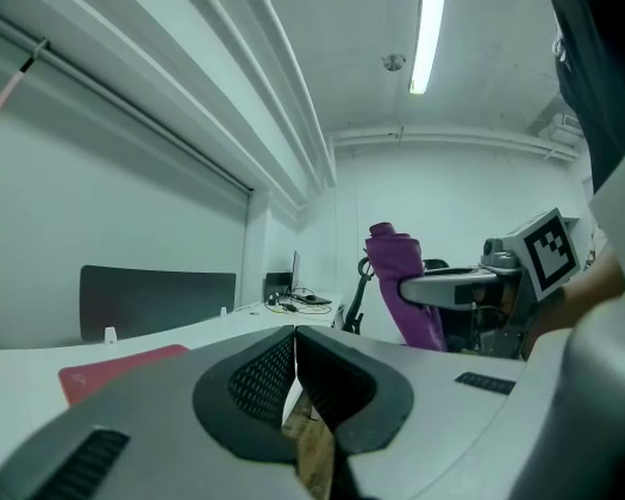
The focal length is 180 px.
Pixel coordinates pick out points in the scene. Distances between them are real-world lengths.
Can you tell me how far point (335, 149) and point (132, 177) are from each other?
2.686 m

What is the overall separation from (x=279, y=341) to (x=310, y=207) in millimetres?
2581

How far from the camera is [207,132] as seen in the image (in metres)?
0.795

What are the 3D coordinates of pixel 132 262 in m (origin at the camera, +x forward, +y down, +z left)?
(0.601, 0.071, 0.826)

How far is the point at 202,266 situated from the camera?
1.064 m

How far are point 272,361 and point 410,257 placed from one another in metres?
0.173

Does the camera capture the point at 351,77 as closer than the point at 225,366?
No

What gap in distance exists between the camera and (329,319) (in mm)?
1080

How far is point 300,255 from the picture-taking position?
2527 millimetres

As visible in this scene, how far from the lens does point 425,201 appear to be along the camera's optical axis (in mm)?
2212

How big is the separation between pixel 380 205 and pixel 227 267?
80.36 inches

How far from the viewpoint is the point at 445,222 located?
2123 mm

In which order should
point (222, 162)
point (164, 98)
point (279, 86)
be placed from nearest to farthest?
point (164, 98), point (222, 162), point (279, 86)

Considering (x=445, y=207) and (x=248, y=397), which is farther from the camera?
(x=445, y=207)

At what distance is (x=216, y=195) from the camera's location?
1.155m

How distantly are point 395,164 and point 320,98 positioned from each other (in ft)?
4.507

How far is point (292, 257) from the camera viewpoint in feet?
7.455

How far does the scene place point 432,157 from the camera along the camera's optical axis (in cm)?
223.1

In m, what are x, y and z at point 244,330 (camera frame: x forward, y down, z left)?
(0.754, 0.374, 0.303)

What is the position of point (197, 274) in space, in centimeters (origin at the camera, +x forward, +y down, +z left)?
(72.2, 11.8, 52.4)

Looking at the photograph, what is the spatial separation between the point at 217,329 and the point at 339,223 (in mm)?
2074

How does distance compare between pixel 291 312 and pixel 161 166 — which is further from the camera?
pixel 291 312

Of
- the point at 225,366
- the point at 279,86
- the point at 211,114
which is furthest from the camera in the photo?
the point at 279,86
